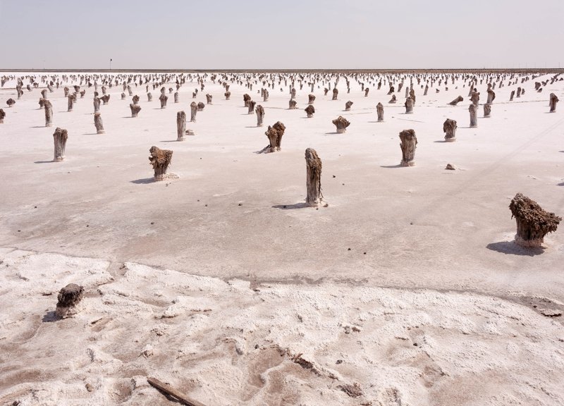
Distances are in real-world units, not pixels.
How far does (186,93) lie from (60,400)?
4678 cm

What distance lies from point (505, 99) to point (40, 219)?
3835 cm

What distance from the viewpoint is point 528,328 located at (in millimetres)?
4746

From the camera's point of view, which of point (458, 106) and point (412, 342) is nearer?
point (412, 342)

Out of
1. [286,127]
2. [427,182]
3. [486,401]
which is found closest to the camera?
[486,401]

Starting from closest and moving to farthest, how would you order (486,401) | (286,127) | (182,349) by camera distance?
1. (486,401)
2. (182,349)
3. (286,127)

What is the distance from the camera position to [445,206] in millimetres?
8828

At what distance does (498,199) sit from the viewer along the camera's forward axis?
920 centimetres

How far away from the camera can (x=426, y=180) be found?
11.0 meters

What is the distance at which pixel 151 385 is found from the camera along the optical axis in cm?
400

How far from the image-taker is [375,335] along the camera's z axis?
4.68 metres

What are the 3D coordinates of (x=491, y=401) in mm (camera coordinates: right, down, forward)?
(1744, 1650, 3744)

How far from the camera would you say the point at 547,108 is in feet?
90.2

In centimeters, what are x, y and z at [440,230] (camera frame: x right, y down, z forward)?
(266, 47, 754)

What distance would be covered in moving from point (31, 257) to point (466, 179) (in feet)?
30.8

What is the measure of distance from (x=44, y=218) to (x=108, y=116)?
20.7 meters

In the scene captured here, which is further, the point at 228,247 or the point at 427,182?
the point at 427,182

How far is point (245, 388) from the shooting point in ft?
13.1

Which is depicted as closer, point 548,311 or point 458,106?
point 548,311

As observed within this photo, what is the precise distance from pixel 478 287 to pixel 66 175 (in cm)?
1102

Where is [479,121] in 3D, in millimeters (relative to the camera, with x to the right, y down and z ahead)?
(9770, -4037, 22328)

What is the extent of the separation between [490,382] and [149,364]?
3.13 metres

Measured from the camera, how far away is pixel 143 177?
1208 centimetres
